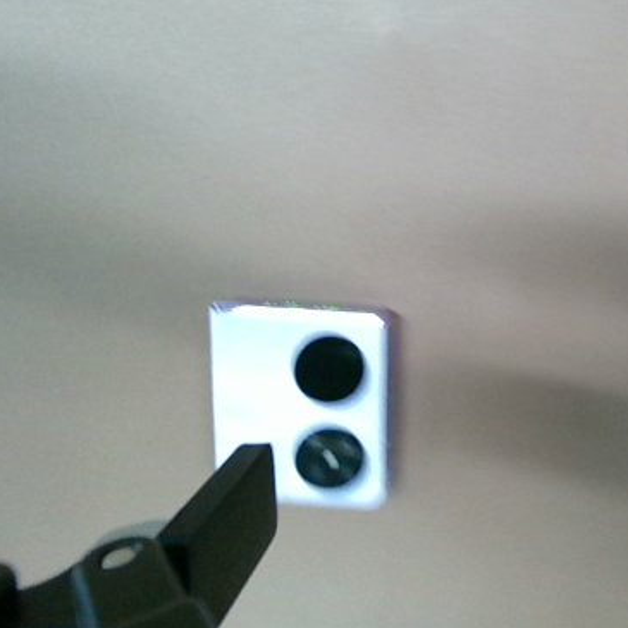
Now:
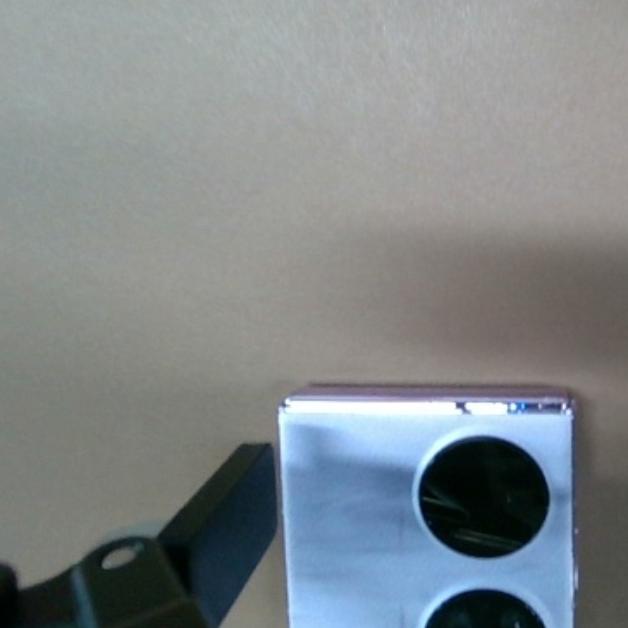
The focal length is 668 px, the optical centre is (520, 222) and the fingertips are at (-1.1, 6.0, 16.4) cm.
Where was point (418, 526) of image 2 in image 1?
[292, 383]
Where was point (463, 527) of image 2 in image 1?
[316, 384]
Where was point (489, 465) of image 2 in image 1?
[332, 350]
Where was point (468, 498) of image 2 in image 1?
[320, 368]
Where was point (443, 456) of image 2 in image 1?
[312, 348]
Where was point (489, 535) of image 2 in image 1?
[330, 390]
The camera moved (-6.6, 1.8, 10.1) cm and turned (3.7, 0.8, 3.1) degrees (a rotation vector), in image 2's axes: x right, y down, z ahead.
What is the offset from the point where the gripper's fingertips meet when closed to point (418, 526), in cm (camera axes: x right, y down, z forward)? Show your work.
In image 1: (292, 383)
Lens distortion: small
Corrected for the turn = (292, 383) rotated by (-3.7, -0.8, -3.1) degrees = (288, 443)
Shift in x = 288 - 418 = -130 px
Pixels from centre = 288 - 520 = -232 px
Depth = (focal length * move right - pixels from centre * move ahead) / shift = (668 * (-6.6) - (-232) * 10.1) / (-130) = (-4408.8 - (-2343.2)) / (-130) = -2065.6 / (-130) = 15.9 cm
Right of the camera = (x - centre x) * depth / focal length = (418 - 520) * 15.9 / 668 = -2.4 cm
Down from the camera = (y - centre y) * depth / focal length = (526 - 222) * 15.9 / 668 = 7.2 cm
Offset = (right, down, depth) - fingertips = (-2.4, 7.2, 15.9) - (-1.1, 6.0, 16.4) = (-1.3, 1.2, -0.5) cm
Between the fingers? maybe
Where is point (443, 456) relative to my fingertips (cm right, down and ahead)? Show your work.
In image 1: (312, 348)
Lens distortion: small
Corrected for the turn = (312, 348) rotated by (-3.7, -0.8, -3.1) degrees = (307, 406)
Shift in x = 307 - 443 = -136 px
Pixels from centre = 307 - 520 = -213 px
Depth = (focal length * move right - pixels from centre * move ahead) / shift = (668 * (-6.6) - (-213) * 10.1) / (-136) = (-4408.8 - (-2151.3)) / (-136) = -2257.5 / (-136) = 16.6 cm
Right of the camera = (x - centre x) * depth / focal length = (443 - 520) * 16.6 / 668 = -1.9 cm
Down from the camera = (y - centre y) * depth / focal length = (456 - 222) * 16.6 / 668 = 5.8 cm
Offset = (right, down, depth) - fingertips = (-1.9, 5.8, 16.6) - (-1.1, 6.0, 16.4) = (-0.8, -0.2, 0.2) cm
Between the fingers? yes
